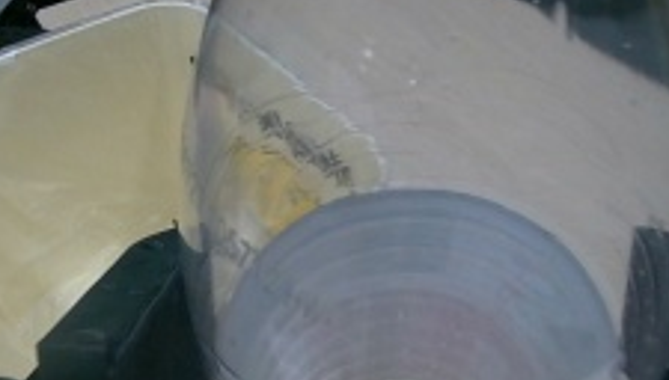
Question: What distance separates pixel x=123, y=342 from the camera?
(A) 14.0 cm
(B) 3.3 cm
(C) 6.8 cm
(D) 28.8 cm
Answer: C

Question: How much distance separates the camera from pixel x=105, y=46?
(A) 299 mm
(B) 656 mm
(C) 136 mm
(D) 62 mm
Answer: A

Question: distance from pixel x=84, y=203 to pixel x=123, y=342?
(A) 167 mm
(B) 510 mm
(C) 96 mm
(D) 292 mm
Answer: D

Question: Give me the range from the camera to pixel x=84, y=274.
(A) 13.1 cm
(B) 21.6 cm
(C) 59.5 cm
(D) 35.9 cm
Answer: D

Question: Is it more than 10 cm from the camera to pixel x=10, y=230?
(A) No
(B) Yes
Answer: B

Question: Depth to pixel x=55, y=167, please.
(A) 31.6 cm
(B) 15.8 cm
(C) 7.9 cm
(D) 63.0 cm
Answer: A

